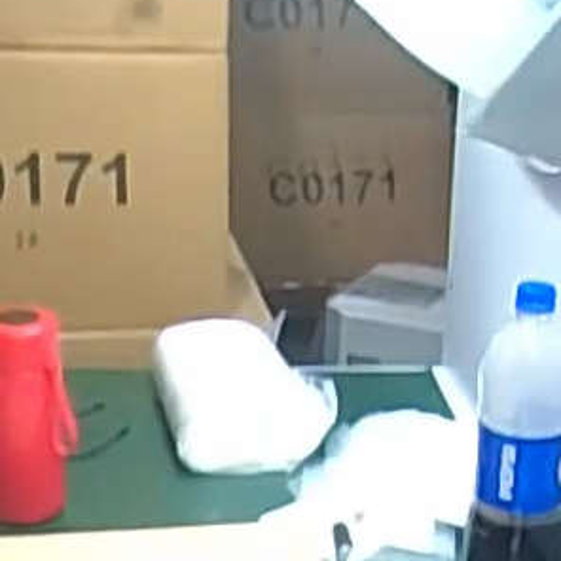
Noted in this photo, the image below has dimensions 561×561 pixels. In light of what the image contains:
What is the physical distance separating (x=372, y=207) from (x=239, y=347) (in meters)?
1.127

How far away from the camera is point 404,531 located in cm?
105.2

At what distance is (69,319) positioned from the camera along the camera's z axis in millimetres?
1498

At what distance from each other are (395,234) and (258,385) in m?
1.201

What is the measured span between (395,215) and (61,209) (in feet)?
3.246

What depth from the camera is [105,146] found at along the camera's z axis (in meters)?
1.470

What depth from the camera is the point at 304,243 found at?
7.909ft

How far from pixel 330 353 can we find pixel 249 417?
75.1 centimetres

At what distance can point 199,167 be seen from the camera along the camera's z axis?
4.879ft

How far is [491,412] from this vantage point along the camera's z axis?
97.1 centimetres

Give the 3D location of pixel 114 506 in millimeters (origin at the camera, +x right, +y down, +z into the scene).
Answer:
(-149, 204, 1119)

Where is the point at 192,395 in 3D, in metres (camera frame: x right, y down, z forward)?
(-0.085, 0.111, 1.200)

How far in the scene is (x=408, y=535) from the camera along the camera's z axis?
3.437 feet

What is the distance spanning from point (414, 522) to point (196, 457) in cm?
22.1

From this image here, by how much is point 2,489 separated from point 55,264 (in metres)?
0.468

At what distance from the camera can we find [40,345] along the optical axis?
1.044 metres

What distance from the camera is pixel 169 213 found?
1492mm

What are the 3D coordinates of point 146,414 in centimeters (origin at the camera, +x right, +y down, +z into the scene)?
(-13.3, 13.4, 124.0)
